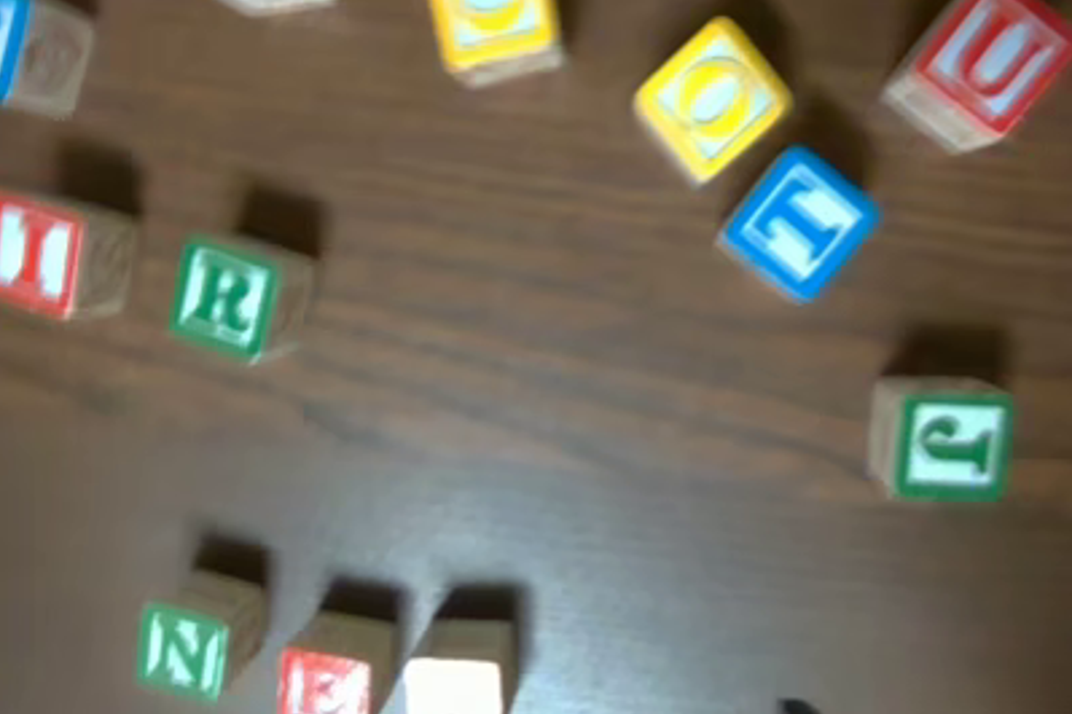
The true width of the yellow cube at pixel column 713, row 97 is 32 millimetres.
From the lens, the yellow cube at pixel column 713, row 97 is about 226 millimetres away.
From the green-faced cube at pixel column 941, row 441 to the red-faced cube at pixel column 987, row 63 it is 98 millimetres.
